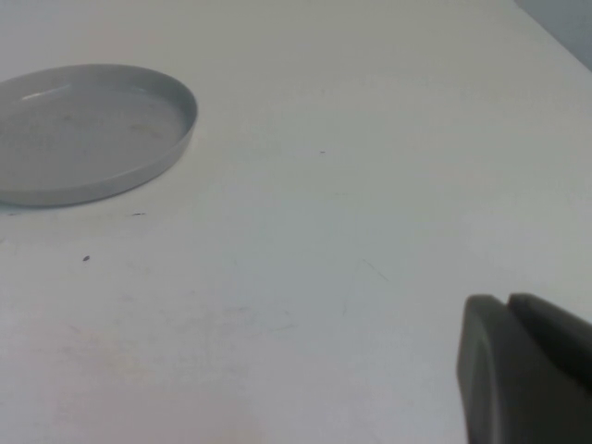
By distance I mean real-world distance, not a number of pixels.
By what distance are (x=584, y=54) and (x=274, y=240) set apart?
0.464 meters

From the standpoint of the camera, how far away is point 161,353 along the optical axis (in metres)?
0.293

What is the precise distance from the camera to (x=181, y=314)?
313 millimetres

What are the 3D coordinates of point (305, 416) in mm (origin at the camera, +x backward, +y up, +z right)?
(-269, -87, 5)

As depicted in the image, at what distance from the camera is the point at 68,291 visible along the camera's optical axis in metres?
0.323

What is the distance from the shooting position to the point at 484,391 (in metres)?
0.083

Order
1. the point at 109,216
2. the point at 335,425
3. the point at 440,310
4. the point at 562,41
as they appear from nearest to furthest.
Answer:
the point at 335,425 < the point at 440,310 < the point at 109,216 < the point at 562,41

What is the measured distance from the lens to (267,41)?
23.06 inches

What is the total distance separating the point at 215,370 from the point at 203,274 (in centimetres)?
6.9

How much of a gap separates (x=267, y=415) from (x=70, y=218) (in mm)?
194

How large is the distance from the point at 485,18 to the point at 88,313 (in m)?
0.554

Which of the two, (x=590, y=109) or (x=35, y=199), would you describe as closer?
(x=35, y=199)

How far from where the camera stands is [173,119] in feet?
1.513

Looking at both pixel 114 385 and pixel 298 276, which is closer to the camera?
pixel 114 385

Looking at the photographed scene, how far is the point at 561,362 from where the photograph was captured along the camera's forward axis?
0.090 m

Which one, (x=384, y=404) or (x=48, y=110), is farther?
(x=48, y=110)

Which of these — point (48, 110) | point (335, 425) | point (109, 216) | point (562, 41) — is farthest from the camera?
point (562, 41)

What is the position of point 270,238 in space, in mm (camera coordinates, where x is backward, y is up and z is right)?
(-362, -3, -15)

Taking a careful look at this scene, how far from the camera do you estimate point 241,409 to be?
27.1cm

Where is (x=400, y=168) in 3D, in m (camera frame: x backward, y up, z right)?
(-0.424, 0.049, 0.080)

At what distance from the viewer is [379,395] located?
279 mm

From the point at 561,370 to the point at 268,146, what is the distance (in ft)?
1.212

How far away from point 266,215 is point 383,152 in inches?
4.65
